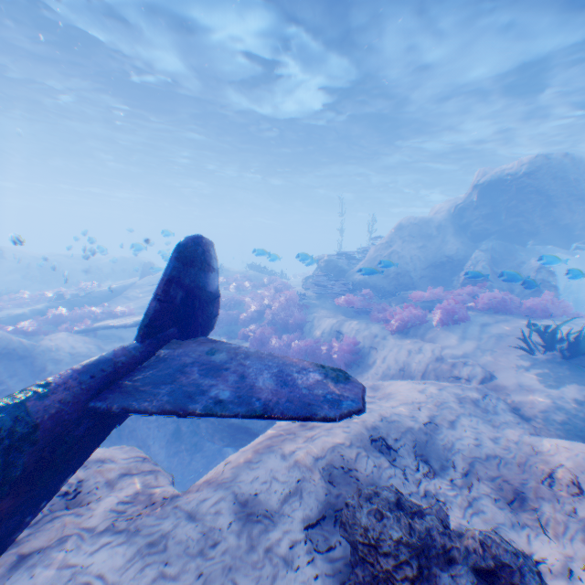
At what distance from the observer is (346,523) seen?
8.23ft

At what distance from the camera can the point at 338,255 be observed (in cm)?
1756

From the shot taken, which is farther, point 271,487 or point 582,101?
point 582,101

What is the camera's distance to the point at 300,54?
13.2 m

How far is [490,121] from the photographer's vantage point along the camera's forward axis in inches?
709

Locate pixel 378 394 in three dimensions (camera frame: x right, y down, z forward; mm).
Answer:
(1847, 2179, 6254)

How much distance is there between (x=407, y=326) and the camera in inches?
398

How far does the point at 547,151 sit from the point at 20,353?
108 feet

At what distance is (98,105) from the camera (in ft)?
62.0

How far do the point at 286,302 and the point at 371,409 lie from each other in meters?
9.07

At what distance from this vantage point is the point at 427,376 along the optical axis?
794 centimetres

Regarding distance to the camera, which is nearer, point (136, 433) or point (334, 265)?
point (136, 433)

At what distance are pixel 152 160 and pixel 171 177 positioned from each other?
237 inches

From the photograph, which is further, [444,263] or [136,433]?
[444,263]

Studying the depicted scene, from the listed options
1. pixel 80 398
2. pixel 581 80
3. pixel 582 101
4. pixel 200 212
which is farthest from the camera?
pixel 200 212

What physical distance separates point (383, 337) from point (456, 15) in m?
12.1

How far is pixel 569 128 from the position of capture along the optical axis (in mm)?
18312

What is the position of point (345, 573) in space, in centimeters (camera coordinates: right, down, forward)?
(48, 252, 263)

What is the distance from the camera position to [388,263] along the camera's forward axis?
9.76m

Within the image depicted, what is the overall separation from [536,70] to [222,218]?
61.4 meters

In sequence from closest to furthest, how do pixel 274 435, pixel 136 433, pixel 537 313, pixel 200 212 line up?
1. pixel 274 435
2. pixel 537 313
3. pixel 136 433
4. pixel 200 212

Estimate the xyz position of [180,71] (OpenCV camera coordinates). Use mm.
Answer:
(-5730, -11297, 14969)

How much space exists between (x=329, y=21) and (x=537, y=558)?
15758 millimetres
